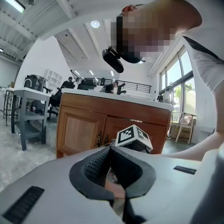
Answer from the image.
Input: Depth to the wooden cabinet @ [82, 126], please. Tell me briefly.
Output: It's 0.34 m away.
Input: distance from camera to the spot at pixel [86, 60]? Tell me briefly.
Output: Depth: 6.74 m.
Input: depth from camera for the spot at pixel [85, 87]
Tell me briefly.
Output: That's 1.67 m.
